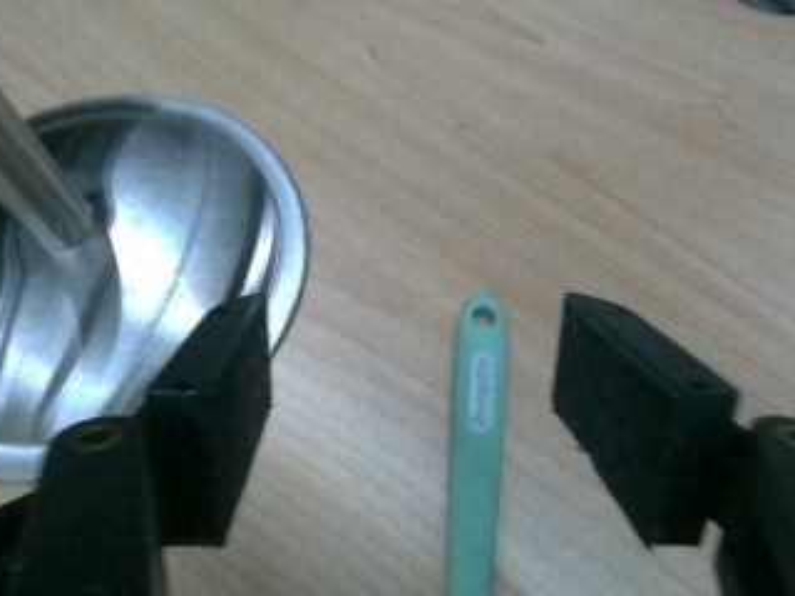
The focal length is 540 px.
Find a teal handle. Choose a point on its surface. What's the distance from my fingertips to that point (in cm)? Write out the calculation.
Where the fingertips would meet: pixel (411, 329), depth ≈ 11.2 cm
Teal handle: pixel (480, 363), depth ≈ 16.2 cm
Forward = object depth - fingertip depth = 16.2 - 11.2 = 5.0 cm
Right of the fingertips ≈ 2.5 cm
Down from the fingertips ≈ 1.3 cm
Distance = √(forward² + right² + down²) = √(5.0² + 2.5² + 1.3²) = 5.7 cm
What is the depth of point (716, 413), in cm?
6.9
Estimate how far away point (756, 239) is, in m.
0.187
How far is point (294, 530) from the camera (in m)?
0.146
